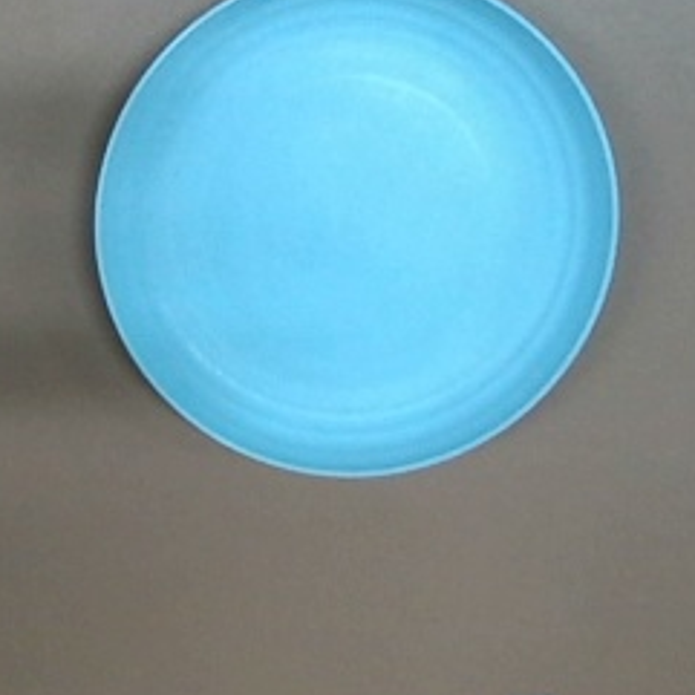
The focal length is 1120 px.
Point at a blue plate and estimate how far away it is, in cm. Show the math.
Position in the image: (356, 220)
Opposite edges: (171, 405), (540, 36)
Span in pixels = sqrt((540 - 171)^2 + (405 - 36)^2) = 522 px
Physical span: about 20.3 cm
Distance from the camera = focal length * physical span / span in pixels = 1120 * 20.3 / 522 = 43.6 cm
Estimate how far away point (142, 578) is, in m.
0.489
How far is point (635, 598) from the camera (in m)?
0.489
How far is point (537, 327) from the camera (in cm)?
44.8
